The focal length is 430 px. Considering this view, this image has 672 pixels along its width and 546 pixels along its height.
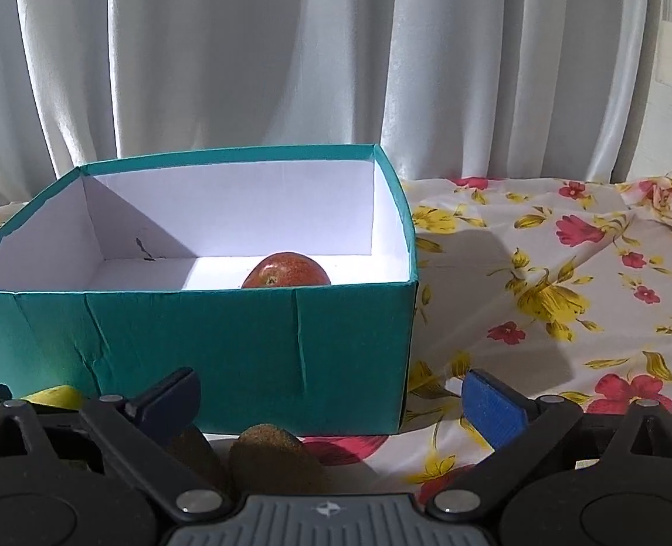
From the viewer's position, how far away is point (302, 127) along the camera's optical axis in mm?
538

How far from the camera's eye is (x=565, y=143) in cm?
57.2

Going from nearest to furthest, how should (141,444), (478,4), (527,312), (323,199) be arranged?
(141,444)
(527,312)
(323,199)
(478,4)

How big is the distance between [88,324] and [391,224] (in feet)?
0.66

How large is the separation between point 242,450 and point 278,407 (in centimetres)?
3.3

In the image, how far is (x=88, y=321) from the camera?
0.639 ft

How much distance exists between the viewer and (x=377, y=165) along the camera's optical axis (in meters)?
0.35

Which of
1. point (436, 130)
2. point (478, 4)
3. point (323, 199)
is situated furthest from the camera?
point (436, 130)

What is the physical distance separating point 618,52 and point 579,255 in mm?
350

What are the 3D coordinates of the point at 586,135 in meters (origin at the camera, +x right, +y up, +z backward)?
(0.382, 0.207, -0.562)

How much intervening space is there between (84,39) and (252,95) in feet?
0.77

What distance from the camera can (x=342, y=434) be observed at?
0.811 feet

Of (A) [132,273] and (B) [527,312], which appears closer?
(B) [527,312]

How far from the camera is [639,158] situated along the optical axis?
1.767 feet

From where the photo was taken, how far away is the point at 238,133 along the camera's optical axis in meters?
0.53

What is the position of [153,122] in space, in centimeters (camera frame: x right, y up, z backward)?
(-22.6, 18.8, -48.9)

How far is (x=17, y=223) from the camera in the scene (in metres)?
0.27

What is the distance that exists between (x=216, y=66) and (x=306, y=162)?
22.3cm

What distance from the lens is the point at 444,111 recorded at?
1.703 feet

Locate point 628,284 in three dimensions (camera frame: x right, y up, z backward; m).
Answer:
(0.293, -0.013, -0.367)

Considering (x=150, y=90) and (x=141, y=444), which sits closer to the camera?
(x=141, y=444)

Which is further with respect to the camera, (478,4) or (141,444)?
(478,4)

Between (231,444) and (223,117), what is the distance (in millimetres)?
411
